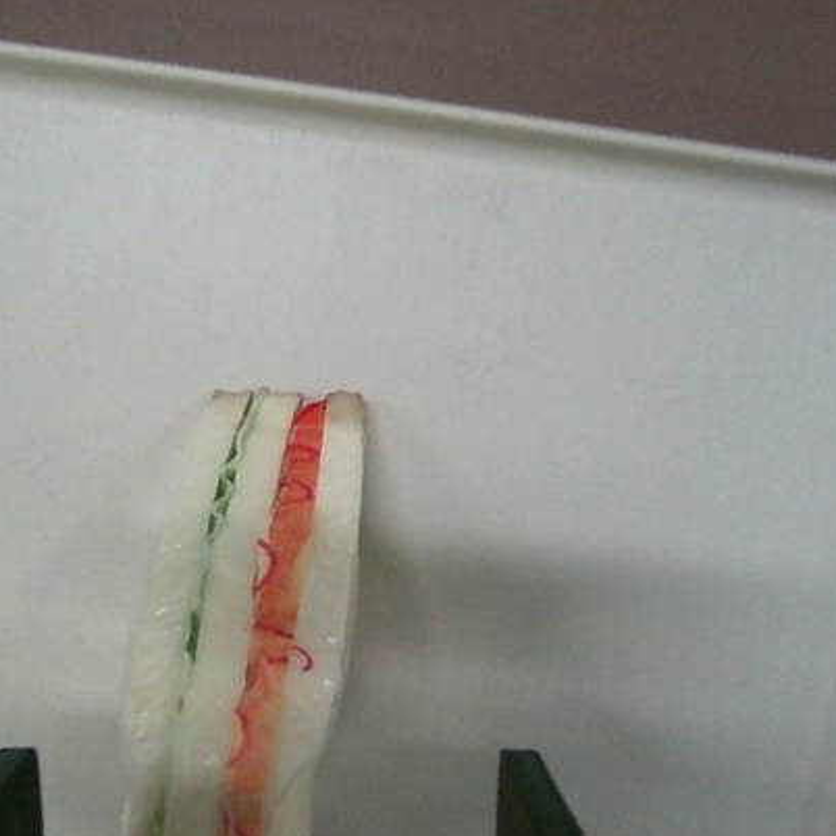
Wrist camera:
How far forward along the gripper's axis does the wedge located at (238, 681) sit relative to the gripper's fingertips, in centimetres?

2.1

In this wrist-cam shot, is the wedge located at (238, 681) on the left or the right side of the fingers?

left

